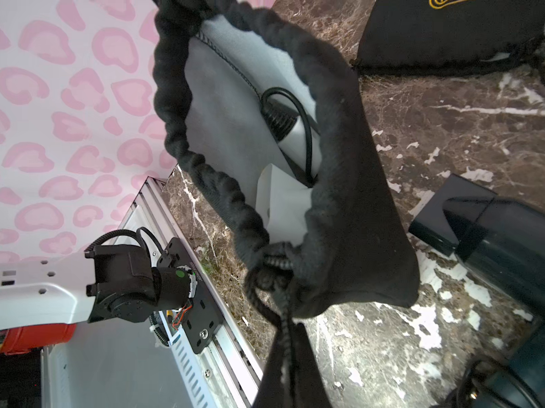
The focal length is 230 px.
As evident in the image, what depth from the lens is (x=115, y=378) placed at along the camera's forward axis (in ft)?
1.538

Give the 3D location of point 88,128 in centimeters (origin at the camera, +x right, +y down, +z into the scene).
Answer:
(-36.9, -14.4, 49.0)

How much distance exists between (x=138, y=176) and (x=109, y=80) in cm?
20.4

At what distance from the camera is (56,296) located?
0.258 meters

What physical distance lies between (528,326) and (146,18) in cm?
67.9

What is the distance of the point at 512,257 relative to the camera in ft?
0.490

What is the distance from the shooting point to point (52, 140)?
0.469 metres

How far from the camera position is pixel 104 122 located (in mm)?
499

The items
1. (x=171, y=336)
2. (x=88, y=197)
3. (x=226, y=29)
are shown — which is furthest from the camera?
(x=88, y=197)

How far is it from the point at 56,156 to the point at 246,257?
22.80 inches

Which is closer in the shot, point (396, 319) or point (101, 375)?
point (396, 319)

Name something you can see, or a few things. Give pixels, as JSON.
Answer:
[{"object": "drawstring", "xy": [282, 306]}]

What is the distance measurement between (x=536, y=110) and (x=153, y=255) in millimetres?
612

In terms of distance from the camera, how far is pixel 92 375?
0.517 meters

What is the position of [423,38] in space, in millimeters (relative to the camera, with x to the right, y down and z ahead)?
(190, -195, 274)

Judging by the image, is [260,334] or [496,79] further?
[260,334]

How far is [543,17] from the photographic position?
20.2cm

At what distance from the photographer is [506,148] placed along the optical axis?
209 millimetres
